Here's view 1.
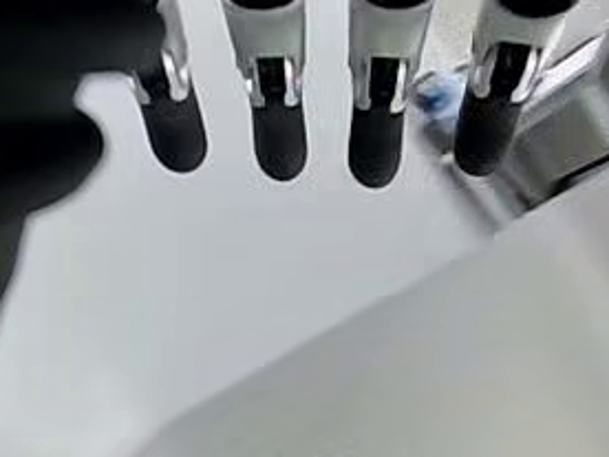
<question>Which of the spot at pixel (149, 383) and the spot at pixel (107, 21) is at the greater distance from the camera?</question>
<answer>the spot at pixel (149, 383)</answer>
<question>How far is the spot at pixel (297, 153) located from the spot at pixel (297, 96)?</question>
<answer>around 2 cm</answer>
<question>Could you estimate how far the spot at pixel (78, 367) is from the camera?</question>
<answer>around 75 cm</answer>
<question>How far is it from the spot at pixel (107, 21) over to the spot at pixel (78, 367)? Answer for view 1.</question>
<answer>around 75 cm</answer>
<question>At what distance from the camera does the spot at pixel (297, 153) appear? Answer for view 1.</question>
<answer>around 20 cm</answer>
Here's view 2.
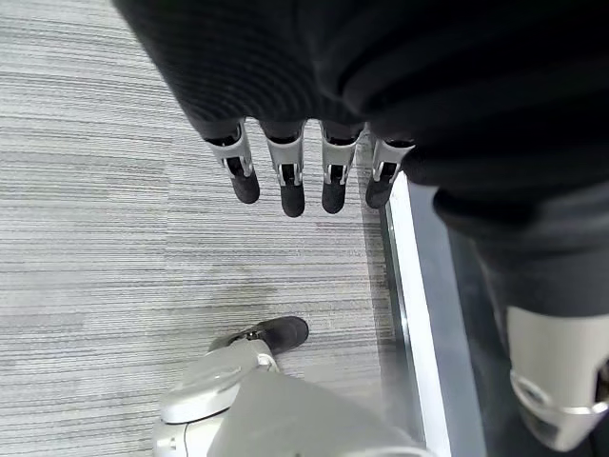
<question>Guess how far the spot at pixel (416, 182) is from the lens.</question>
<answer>around 8 cm</answer>
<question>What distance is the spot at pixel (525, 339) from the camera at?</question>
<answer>around 8 cm</answer>
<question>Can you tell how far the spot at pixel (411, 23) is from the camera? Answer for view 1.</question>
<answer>around 16 cm</answer>
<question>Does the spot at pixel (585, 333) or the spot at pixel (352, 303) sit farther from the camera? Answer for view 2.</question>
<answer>the spot at pixel (352, 303)</answer>
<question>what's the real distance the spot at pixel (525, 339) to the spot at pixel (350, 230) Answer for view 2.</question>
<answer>around 52 cm</answer>
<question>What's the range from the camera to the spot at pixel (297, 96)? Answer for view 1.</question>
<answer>around 19 cm</answer>
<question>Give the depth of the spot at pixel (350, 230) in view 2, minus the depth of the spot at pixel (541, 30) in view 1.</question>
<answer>45 cm</answer>
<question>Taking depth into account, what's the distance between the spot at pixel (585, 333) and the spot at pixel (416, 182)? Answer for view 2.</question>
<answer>around 5 cm</answer>
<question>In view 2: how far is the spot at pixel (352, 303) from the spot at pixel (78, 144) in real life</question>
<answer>around 57 cm</answer>
